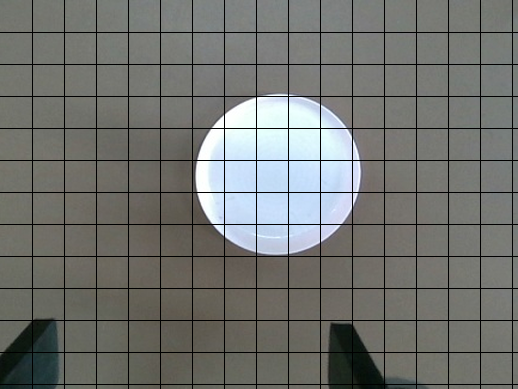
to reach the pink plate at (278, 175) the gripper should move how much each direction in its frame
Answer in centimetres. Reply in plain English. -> 7.2 cm to the right, 0.4 cm up and 37.3 cm forward to get there.
